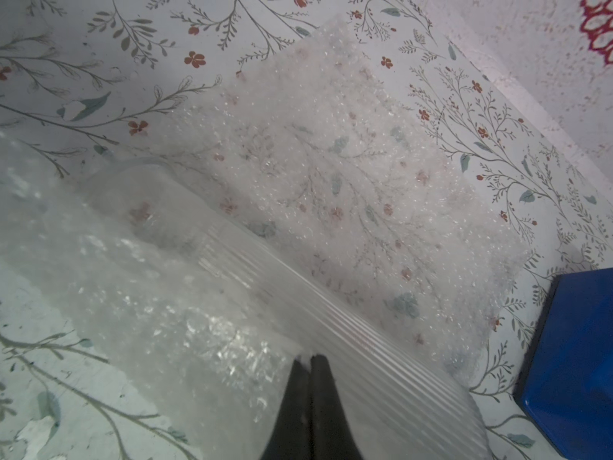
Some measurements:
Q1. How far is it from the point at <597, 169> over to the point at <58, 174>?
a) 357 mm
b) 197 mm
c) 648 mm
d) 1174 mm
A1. c) 648 mm

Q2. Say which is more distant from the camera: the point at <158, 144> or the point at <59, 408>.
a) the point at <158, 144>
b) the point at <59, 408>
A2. a) the point at <158, 144>

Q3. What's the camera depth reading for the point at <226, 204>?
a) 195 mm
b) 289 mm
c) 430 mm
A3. a) 195 mm

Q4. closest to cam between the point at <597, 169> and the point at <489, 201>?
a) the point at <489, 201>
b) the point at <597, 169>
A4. a) the point at <489, 201>

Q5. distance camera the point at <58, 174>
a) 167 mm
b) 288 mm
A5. a) 167 mm

